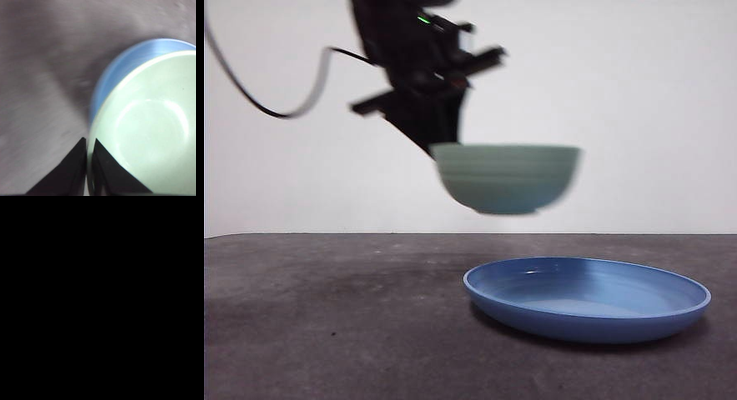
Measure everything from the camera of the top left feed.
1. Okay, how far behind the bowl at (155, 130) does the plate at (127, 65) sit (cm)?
~7.7 centimetres.
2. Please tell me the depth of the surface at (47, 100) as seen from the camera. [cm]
~23.7 centimetres.
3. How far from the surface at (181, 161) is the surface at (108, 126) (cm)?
~7.6 centimetres.
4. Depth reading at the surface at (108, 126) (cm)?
~15.4 centimetres.
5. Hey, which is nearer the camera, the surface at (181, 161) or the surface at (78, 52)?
The surface at (181, 161).
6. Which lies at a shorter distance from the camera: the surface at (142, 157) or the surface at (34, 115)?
The surface at (142, 157).
